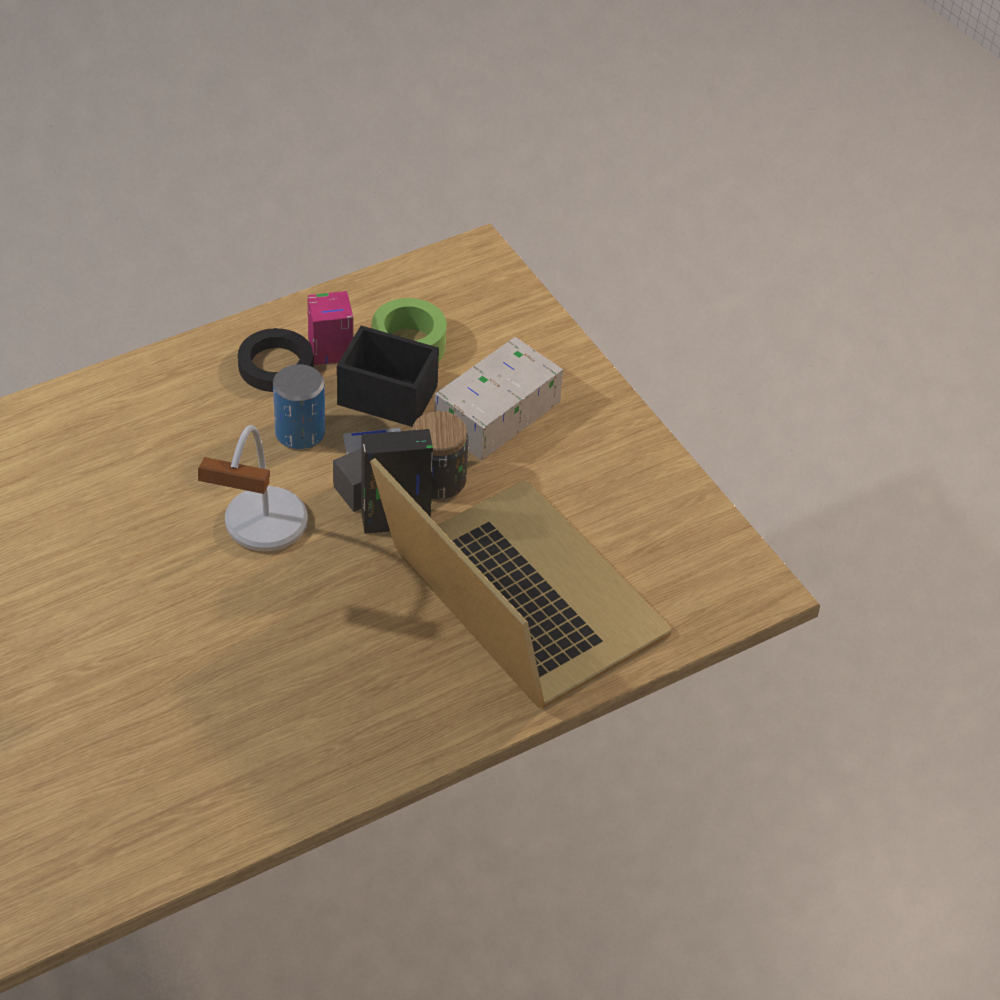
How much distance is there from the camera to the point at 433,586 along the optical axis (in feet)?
10.18

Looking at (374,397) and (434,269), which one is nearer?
(374,397)

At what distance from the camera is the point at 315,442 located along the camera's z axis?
3289 mm

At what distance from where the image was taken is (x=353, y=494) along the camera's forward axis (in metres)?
3.19

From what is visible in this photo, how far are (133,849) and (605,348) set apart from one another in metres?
2.21

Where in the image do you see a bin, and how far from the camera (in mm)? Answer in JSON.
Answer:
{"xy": [387, 376], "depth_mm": 3398}

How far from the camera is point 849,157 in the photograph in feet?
17.20

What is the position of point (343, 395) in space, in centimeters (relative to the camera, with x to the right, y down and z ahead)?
(-23.3, -15.6, 333.7)

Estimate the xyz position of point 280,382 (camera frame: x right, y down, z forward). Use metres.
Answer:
(-0.316, -0.169, 3.229)

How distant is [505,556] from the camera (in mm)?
3156

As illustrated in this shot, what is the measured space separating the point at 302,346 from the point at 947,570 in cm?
158.9

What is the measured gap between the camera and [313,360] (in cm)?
341.0

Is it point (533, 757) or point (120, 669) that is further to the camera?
point (533, 757)

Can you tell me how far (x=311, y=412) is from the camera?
3237 millimetres

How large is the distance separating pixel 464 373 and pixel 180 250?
1767 millimetres

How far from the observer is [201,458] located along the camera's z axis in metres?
3.27

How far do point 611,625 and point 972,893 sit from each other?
1.18 m

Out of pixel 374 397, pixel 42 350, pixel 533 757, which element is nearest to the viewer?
pixel 374 397

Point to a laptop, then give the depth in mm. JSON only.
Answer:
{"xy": [534, 577], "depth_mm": 3133}
